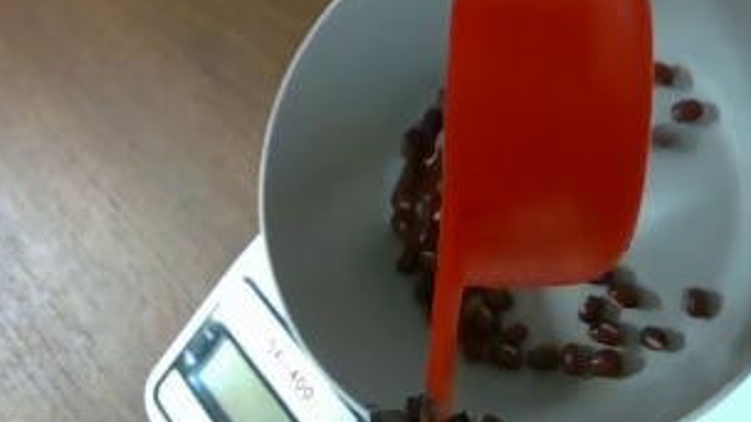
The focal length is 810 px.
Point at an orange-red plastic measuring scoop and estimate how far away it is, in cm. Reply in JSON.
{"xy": [549, 30], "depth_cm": 10.5}
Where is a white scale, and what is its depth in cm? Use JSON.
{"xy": [253, 420], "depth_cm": 24.6}
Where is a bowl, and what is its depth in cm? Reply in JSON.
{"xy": [737, 198], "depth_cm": 18.8}
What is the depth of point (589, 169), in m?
0.106
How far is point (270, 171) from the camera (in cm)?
18.5
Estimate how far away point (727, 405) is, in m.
0.182
